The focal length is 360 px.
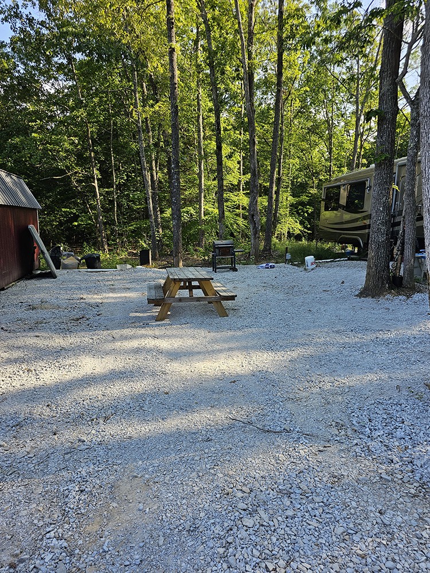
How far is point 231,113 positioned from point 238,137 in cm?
185

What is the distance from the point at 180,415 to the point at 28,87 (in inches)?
676

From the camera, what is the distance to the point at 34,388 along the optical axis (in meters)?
3.47

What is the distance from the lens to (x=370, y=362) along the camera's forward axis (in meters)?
3.90

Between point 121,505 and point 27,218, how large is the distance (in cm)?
996

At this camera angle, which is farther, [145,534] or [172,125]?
[172,125]

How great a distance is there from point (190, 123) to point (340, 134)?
1046 centimetres

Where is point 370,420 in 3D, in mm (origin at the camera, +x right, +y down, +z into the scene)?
(1220, 1053, 2807)

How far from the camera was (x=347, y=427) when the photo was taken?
2.73m

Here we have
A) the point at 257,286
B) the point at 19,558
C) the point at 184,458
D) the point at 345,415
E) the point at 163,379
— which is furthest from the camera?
the point at 257,286

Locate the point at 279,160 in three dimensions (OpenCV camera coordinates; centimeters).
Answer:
(365, -715, 2017)

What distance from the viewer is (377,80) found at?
7145 millimetres

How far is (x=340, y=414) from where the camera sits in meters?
2.90

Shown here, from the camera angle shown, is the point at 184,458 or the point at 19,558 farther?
the point at 184,458

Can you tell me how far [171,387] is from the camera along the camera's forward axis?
3461mm

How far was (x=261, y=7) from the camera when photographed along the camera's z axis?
46.3 ft

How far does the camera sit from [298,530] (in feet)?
5.93

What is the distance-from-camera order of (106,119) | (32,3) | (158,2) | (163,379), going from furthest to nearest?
(106,119)
(32,3)
(158,2)
(163,379)

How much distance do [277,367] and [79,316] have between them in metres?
3.70

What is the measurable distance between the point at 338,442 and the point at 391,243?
19.5 feet

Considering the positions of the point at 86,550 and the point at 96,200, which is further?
the point at 96,200

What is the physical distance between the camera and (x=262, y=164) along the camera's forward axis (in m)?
22.3

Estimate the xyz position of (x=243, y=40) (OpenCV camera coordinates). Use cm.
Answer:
(95, -821, 1190)
